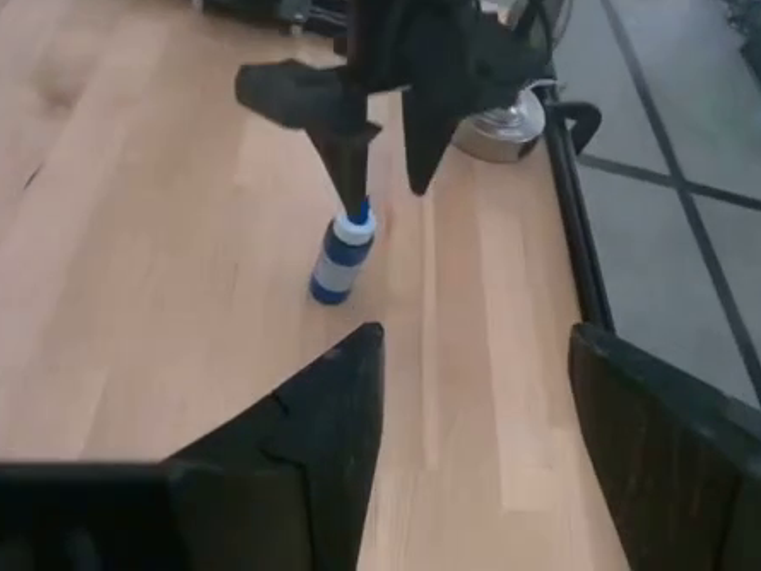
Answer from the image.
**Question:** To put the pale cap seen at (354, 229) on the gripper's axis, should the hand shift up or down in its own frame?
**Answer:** Down

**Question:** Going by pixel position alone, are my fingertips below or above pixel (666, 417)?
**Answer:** Above

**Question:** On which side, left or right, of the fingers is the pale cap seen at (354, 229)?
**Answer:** Left

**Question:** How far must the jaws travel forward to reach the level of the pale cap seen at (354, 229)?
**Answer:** About 269 mm

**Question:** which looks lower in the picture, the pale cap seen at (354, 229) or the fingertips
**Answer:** The fingertips

